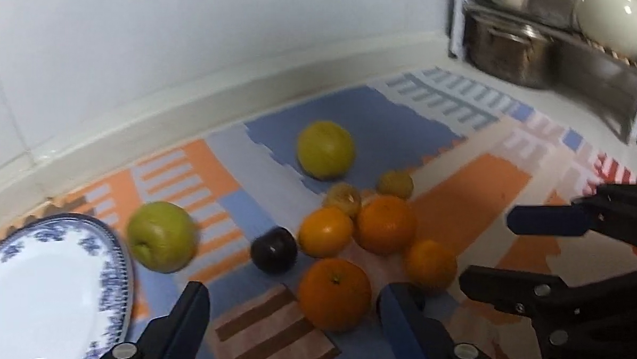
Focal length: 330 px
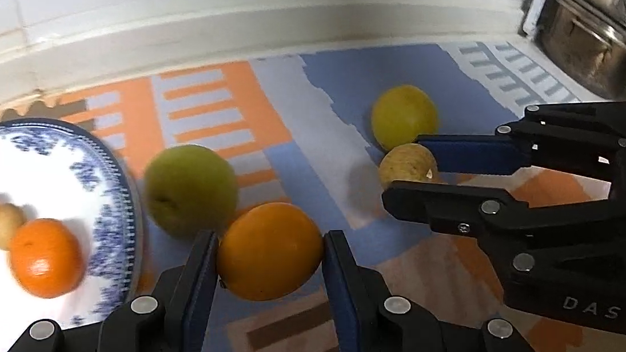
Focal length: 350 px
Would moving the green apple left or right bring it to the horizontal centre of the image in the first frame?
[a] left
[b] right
b
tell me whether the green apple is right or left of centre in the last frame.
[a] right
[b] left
b
